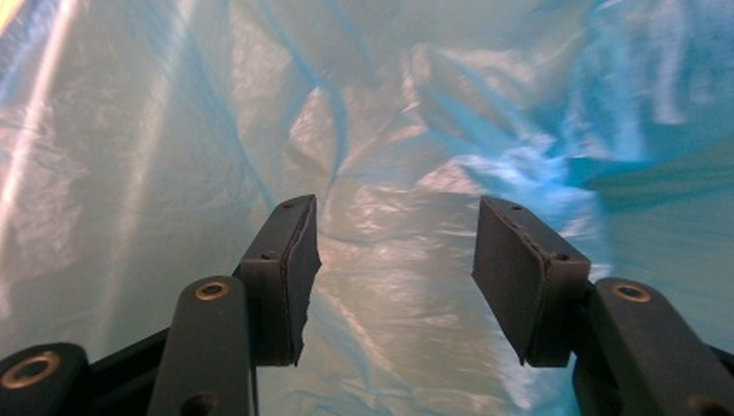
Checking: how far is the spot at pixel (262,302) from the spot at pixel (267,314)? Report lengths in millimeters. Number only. 3
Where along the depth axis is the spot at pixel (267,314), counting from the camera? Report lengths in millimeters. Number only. 75
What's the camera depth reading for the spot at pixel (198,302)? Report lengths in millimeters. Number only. 65
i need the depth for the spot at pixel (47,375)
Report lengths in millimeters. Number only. 52
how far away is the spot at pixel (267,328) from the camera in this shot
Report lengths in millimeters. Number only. 75
